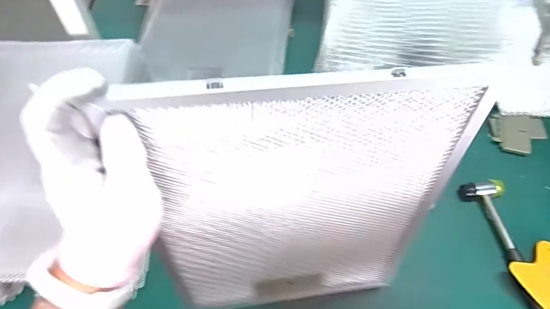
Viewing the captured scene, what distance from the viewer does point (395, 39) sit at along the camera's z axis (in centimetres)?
61.9

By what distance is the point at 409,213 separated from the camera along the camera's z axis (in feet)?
1.237

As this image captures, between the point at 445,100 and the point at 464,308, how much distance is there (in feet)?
1.386

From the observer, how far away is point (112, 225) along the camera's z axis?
0.261 metres

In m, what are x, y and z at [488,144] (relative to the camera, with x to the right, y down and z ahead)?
(0.358, -0.015, 0.655)

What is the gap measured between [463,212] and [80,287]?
0.539m

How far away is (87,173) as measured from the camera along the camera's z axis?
23.7 centimetres

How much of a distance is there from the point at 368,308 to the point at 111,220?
1.783 feet

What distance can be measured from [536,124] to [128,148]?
67.4 centimetres

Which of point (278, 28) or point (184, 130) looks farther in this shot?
point (278, 28)

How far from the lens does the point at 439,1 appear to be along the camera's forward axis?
64.7 centimetres

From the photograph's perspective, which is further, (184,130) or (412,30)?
(412,30)

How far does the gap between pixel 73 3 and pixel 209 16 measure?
0.846 ft

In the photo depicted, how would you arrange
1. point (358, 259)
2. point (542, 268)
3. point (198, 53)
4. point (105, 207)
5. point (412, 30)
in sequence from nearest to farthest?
point (105, 207)
point (358, 259)
point (542, 268)
point (412, 30)
point (198, 53)

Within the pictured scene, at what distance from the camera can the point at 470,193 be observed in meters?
0.587

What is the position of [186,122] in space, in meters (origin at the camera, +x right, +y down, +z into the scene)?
(-0.059, -0.021, 0.269)

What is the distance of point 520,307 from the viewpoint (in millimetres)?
490

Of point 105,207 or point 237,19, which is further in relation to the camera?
point 237,19

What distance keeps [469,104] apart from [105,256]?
10.65 inches

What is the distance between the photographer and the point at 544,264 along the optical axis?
50.9 centimetres

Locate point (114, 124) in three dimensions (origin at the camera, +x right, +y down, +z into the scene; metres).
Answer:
(-0.093, -0.017, 0.233)

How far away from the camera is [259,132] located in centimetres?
28.4

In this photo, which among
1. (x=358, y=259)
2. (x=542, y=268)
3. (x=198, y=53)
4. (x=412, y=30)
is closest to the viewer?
(x=358, y=259)
